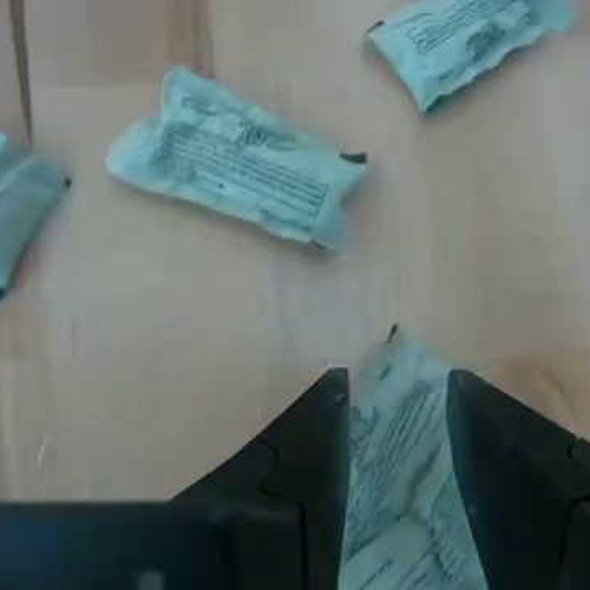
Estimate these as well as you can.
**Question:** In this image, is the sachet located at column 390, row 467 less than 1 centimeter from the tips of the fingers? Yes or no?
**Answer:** No.

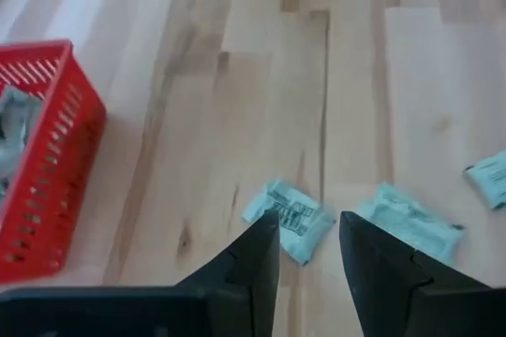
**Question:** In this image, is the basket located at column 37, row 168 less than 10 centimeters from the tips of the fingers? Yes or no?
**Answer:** No.

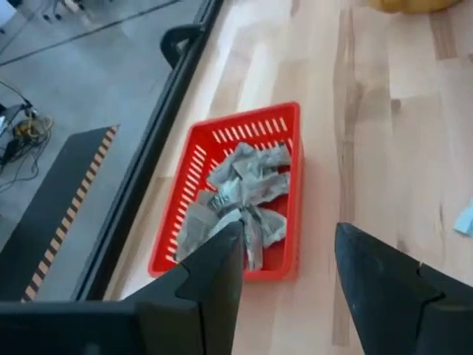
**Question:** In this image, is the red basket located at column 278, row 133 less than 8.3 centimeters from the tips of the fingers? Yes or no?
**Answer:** No.

